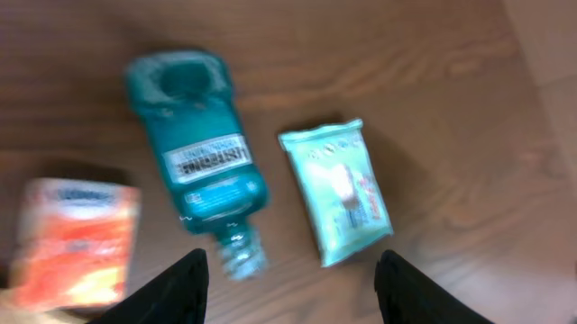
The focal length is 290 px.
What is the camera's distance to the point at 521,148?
1.645 feet

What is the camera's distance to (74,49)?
21.4 centimetres

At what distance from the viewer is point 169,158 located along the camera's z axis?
0.201m

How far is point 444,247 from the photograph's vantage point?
14.31 inches

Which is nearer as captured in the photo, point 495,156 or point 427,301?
point 427,301

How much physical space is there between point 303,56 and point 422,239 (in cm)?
25.4

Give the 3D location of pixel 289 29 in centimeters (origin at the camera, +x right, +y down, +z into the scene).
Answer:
(-0.1, -14.2, 31.1)

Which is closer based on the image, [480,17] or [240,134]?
[240,134]

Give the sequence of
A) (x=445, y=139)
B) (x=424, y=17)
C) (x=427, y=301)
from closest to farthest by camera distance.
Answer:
(x=427, y=301), (x=445, y=139), (x=424, y=17)

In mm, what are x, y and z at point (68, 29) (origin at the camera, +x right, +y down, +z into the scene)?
(-165, -99, 214)

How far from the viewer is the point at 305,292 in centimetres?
26.5

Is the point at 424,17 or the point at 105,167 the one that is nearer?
the point at 105,167

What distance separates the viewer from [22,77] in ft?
0.644

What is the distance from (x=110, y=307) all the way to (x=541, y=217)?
62.3cm

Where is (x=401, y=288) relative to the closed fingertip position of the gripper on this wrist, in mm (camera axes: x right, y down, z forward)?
(28, -2, -23)

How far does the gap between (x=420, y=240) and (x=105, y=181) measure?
32.8 cm

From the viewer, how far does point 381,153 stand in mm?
341

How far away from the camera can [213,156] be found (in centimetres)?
20.9

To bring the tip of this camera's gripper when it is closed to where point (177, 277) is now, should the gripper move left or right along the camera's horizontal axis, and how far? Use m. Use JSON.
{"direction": "left", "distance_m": 0.028}

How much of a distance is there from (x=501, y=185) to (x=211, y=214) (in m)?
0.457

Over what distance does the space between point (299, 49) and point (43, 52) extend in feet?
0.713

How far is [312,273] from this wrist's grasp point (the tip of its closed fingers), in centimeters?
19.1

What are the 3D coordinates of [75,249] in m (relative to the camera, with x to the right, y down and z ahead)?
(-0.124, 0.050, 0.167)

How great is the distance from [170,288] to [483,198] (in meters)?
0.468

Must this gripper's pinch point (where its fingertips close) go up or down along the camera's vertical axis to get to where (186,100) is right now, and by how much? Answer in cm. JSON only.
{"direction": "up", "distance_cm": 7.8}

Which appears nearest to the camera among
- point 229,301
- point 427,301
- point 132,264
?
point 427,301

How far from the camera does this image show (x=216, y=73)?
0.737 ft
